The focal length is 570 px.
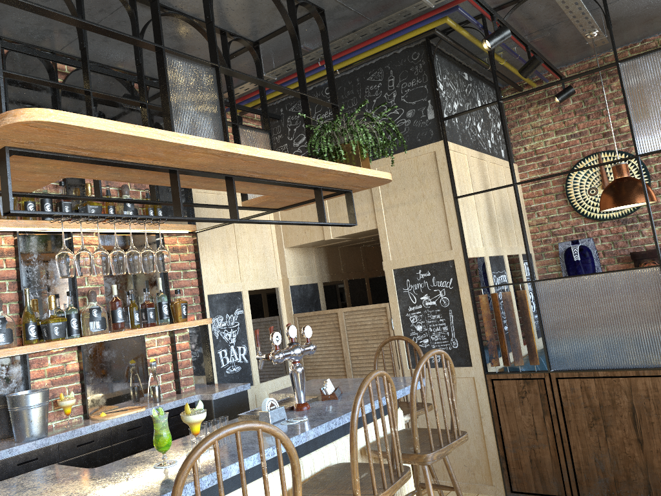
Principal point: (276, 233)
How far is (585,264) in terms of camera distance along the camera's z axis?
16.7 feet

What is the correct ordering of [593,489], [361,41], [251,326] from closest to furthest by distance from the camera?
1. [593,489]
2. [361,41]
3. [251,326]

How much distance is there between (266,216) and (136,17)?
7.68ft

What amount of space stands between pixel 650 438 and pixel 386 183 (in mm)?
2169

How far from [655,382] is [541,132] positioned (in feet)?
9.13

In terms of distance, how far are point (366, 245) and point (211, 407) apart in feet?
9.50

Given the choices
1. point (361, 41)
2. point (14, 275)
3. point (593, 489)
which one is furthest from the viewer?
point (361, 41)

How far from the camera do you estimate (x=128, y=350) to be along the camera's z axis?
3769mm

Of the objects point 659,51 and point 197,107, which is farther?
point 659,51

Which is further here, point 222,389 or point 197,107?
point 222,389

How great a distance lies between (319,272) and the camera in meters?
5.46

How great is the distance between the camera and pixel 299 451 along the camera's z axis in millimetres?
2480

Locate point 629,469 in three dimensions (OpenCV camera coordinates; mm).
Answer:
(2128, 1421, 3427)

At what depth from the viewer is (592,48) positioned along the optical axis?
16.3 ft

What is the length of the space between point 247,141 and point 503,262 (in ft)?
8.12

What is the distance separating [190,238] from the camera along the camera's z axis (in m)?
4.38

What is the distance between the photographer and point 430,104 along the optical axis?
168 inches

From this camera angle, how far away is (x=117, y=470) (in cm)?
213

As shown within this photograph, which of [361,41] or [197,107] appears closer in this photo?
[197,107]

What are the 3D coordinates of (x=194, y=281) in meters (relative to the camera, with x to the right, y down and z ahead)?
(-0.62, 0.37, 4.34)

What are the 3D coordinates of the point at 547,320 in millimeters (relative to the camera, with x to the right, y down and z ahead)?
(1787, 575, 3744)

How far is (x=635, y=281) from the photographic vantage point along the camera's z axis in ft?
11.3

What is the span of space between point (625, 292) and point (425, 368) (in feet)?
4.26
